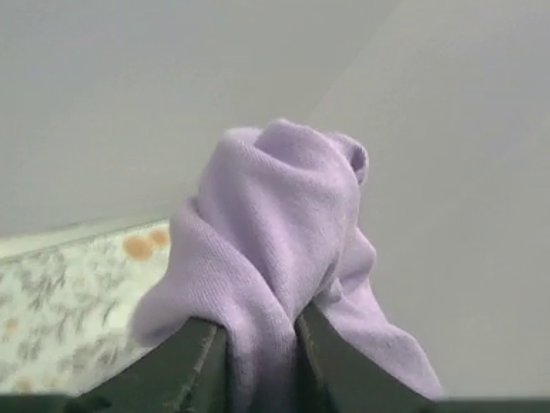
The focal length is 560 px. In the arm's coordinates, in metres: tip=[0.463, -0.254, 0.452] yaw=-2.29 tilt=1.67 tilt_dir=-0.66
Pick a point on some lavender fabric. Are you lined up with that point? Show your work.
Lavender fabric: pixel (270, 242)
Where the gripper would land if lowered vertically: (261, 300)
Offset right in the image ~ -0.013 m
Offset up in the image ~ -0.008 m (as if seen from straight overhead; perspective puts the point's pixel above the landing spot)
Image right, in the arm's axes = (cos(yaw), sin(yaw)) = (cos(-2.29), sin(-2.29)) = (-0.659, -0.752)
Image up, in the arm's axes = (-sin(yaw), cos(yaw)) = (0.752, -0.659)
Move = offset right * image right + offset up * image up = -0.013 * (-0.659, -0.752) + (-0.008) * (0.752, -0.659) = (0.003, 0.015) m
Goal = tip + move = (0.463, -0.254) + (0.003, 0.015) = (0.466, -0.239) m
Length of the move = sqrt(0.003**2 + 0.015**2) = 0.015 m
Lined up (within 0.02 m)? 0.015 < 0.02, so yes
